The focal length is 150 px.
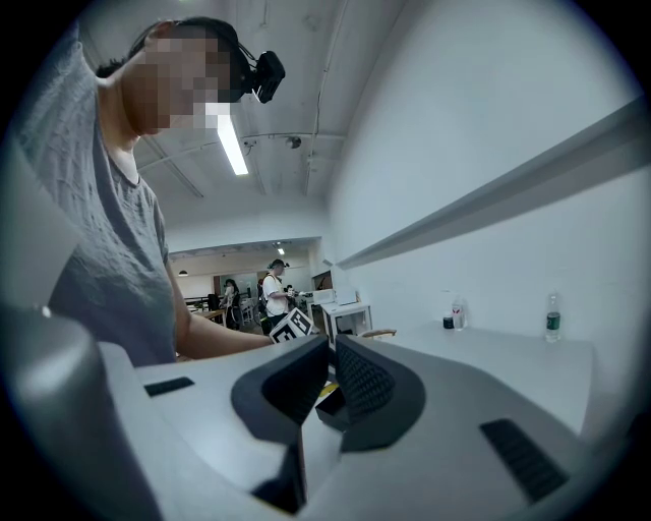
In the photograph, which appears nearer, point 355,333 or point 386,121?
point 386,121

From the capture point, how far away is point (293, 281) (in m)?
4.704

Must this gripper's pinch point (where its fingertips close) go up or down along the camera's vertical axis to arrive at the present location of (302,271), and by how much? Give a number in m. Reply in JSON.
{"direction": "down", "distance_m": 0.299}

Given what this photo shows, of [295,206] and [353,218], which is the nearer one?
[353,218]

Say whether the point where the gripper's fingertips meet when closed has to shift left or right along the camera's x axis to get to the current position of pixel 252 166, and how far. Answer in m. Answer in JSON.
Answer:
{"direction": "left", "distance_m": 1.363}

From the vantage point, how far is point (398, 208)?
3.544 feet

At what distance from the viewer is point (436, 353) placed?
0.599 meters

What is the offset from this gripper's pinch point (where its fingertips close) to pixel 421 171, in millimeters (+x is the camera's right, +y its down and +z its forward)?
(562, -601, 688)

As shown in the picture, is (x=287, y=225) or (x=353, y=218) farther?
(x=287, y=225)

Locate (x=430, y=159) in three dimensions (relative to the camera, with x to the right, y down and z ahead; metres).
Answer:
(0.572, -0.584, 0.704)

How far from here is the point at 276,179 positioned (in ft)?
9.044

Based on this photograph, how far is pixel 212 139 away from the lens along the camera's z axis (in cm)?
161.7

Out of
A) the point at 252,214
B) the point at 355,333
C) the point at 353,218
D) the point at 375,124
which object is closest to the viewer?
the point at 375,124

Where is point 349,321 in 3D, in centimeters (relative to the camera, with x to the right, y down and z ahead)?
(33.4, 115.6, 278.5)

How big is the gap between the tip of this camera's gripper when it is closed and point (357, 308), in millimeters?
1991

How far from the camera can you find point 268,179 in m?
2.634

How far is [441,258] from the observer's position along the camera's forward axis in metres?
0.918

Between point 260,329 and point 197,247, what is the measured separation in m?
2.581

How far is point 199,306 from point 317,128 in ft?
14.080

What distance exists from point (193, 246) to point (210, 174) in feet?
4.866

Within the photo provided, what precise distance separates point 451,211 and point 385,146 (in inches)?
30.64

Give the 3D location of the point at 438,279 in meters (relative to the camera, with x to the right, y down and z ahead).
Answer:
(0.757, 0.136, 0.955)

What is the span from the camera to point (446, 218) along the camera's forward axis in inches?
33.07

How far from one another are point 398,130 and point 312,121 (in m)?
1.420

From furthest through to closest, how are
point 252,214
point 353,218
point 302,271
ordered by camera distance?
point 302,271 → point 252,214 → point 353,218

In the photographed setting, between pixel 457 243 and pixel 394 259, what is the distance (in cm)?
68.0

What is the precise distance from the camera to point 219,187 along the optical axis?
2.717 meters
